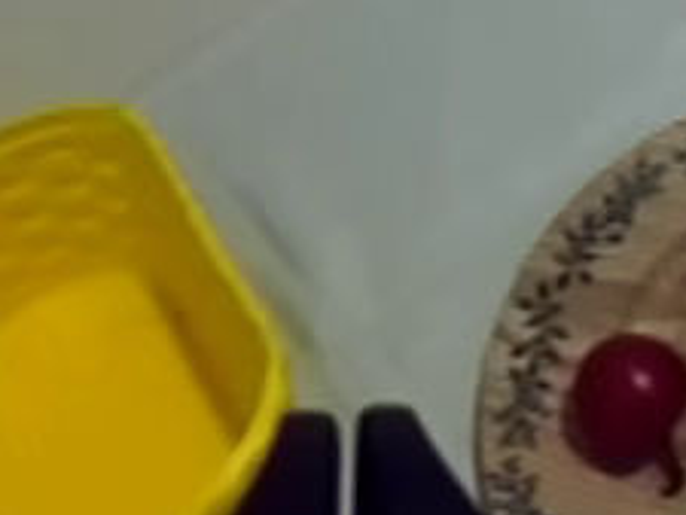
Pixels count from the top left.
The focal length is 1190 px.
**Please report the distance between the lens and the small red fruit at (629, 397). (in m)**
0.462 m or so.

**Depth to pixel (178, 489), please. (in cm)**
Close to 53.5 cm.

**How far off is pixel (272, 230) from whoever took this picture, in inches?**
About 23.8 in.

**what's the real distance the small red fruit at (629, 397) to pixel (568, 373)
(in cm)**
About 5.3 cm apart.

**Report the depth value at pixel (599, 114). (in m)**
0.591 m.

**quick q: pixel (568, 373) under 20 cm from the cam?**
Nope.

